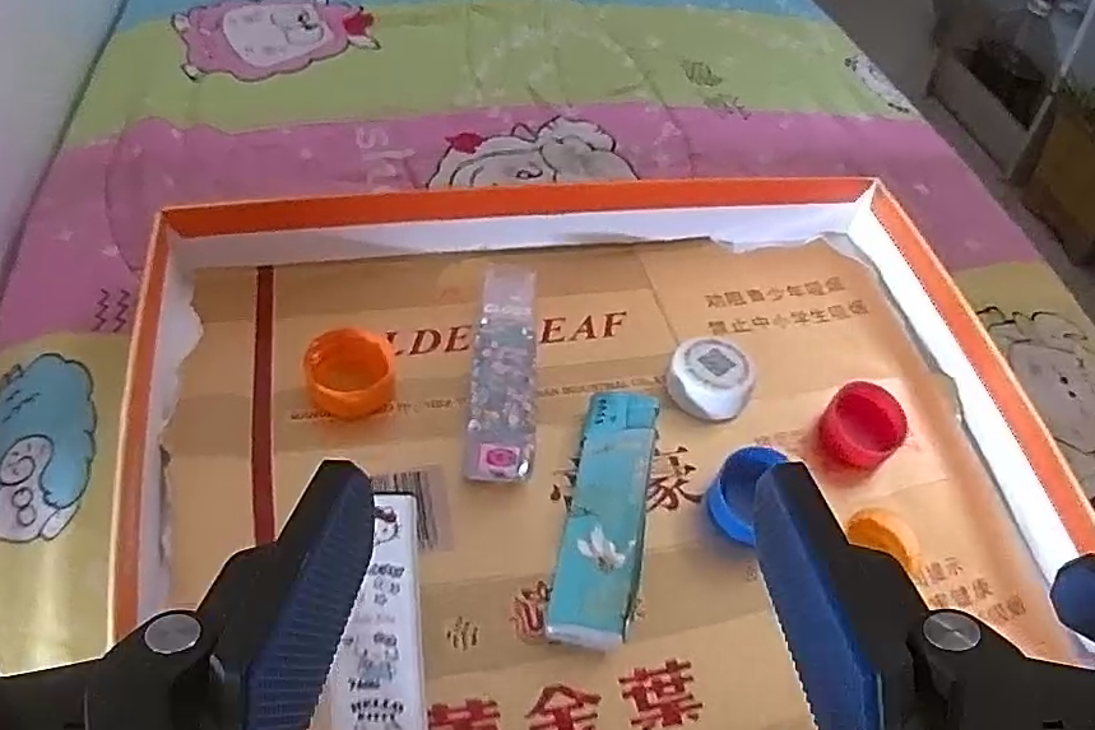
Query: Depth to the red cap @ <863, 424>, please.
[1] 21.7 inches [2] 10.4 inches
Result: 2
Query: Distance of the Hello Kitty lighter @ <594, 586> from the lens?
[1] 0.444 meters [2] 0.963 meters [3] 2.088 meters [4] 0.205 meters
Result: 4
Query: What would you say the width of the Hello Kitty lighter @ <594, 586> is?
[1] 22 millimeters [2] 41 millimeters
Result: 1
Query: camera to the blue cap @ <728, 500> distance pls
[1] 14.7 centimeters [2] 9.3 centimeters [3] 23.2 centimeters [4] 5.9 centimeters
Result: 3
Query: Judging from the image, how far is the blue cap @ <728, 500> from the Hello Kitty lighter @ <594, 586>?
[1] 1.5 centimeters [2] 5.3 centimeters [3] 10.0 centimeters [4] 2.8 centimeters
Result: 2
